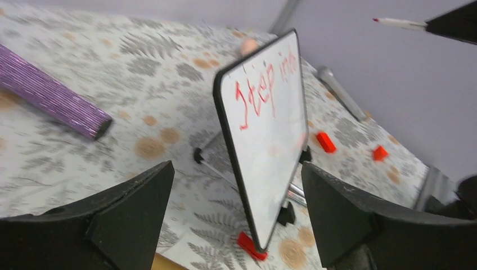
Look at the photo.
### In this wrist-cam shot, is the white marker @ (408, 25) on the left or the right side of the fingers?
right

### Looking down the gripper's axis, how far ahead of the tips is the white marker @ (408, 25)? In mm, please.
238

